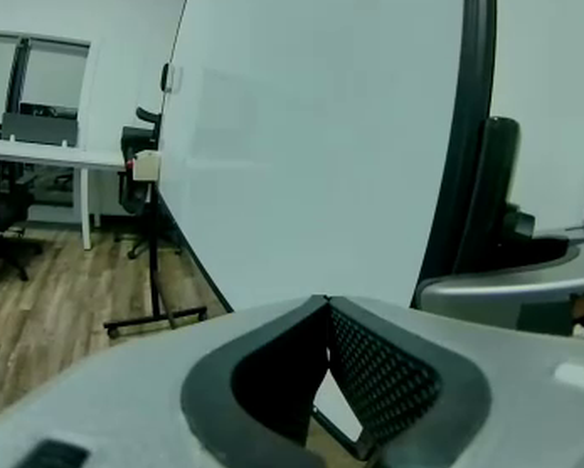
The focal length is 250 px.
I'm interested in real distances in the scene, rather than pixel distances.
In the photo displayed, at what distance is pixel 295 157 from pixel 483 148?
188mm

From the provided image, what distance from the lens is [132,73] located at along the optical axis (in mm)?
2202

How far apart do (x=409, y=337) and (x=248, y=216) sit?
306mm

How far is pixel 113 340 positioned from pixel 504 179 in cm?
179.3

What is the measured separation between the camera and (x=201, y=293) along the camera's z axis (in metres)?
1.919

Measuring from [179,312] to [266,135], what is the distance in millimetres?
1603

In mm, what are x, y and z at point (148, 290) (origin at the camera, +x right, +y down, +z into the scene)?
(-1055, 444, 1834)

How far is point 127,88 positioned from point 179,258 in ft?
6.199

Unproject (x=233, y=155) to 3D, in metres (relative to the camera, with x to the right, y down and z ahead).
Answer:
(-0.092, -0.117, 0.375)

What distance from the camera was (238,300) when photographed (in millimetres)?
417

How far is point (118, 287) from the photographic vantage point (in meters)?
1.774

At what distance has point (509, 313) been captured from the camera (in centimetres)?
9.8

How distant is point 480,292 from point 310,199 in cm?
18.1

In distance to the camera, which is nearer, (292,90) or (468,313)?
(468,313)

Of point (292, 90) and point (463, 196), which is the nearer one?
point (463, 196)

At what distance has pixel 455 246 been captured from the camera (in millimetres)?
148

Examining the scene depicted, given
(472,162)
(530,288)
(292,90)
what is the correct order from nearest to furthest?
(530,288) → (472,162) → (292,90)

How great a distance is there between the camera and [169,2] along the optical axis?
2029 mm

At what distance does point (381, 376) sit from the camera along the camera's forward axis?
0.255 feet

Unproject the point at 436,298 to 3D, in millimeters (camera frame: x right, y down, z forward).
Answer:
(75, 37, 123)

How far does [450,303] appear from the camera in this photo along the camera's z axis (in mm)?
118

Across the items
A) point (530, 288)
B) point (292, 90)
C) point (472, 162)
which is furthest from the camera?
point (292, 90)
